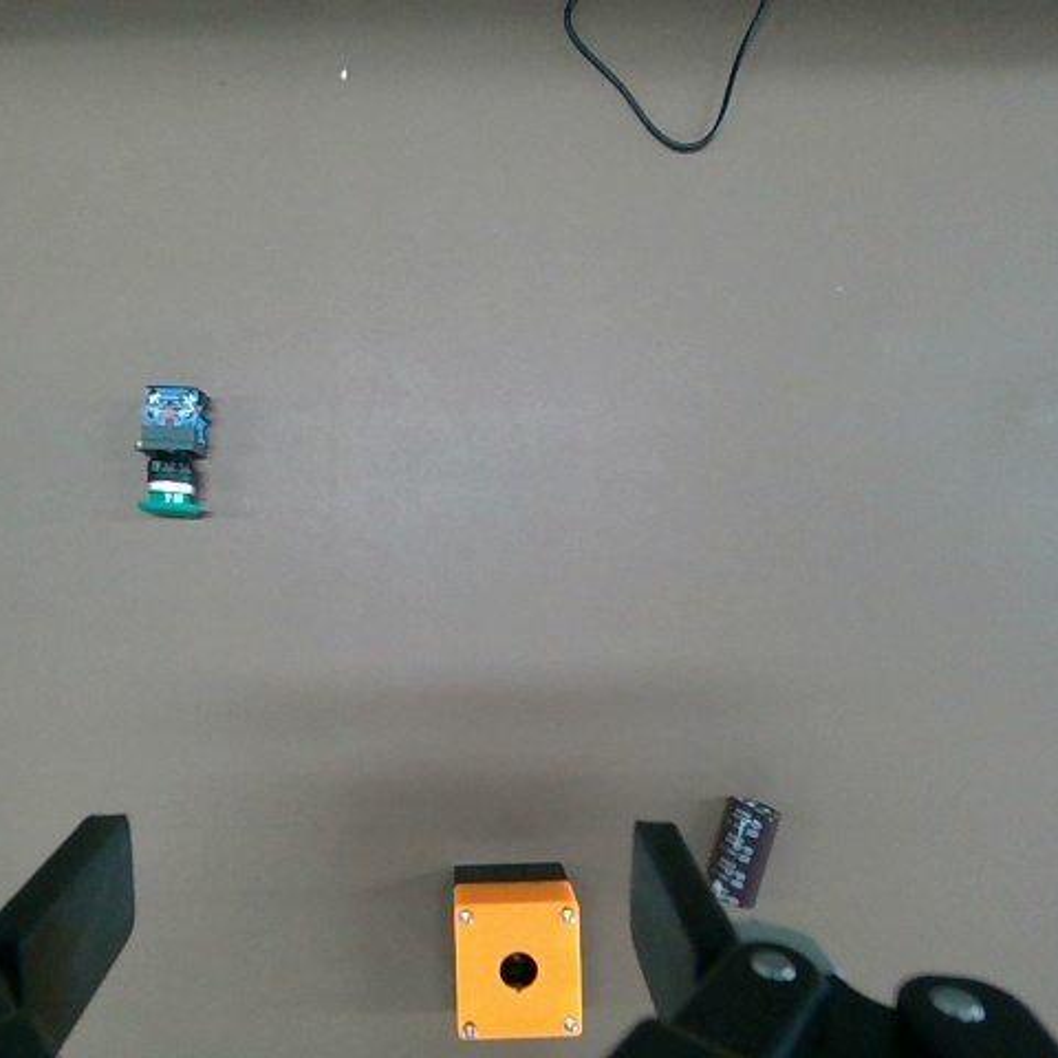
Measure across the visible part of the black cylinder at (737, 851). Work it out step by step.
True span ≈ 3.2 cm
Opposite edges: (715, 845), (768, 861)
Span in pixels = √((768 - 715)² + (861 - 845)²) = 55 px
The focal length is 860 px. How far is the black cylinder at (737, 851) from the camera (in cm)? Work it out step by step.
Depth = focal length · true span / span in pixels = 860 · 3.2 / 55 = 50.0 cm
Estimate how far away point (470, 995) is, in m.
0.489
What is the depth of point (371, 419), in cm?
55.2
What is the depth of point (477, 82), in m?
0.554
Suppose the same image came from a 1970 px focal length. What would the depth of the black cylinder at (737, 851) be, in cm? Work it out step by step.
Depth = focal length · true span / span in pixels = 1970 · 3.2 / 55 = 114.6 cm
